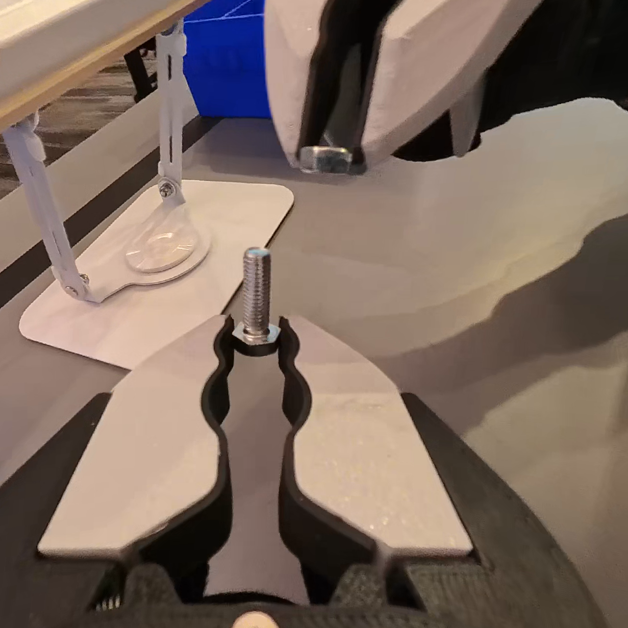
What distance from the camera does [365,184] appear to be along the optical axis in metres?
0.387

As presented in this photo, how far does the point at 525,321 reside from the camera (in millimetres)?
262

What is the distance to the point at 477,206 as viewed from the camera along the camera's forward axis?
0.346 metres

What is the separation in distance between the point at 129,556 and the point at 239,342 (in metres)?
0.069

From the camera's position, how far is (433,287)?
0.290m

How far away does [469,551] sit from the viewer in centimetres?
6.3

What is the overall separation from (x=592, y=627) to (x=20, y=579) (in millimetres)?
78

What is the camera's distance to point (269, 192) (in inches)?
15.50

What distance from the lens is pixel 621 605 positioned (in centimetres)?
16.1

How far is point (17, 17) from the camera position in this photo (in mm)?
161

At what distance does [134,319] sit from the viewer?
0.292 metres

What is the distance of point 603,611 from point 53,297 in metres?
0.384

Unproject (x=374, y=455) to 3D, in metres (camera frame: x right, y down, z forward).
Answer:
(0.011, 0.027, 0.078)

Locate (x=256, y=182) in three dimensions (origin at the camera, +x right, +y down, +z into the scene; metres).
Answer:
(-0.061, -0.127, 0.417)

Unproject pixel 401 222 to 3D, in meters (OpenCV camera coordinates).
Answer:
(0.064, -0.069, 0.343)
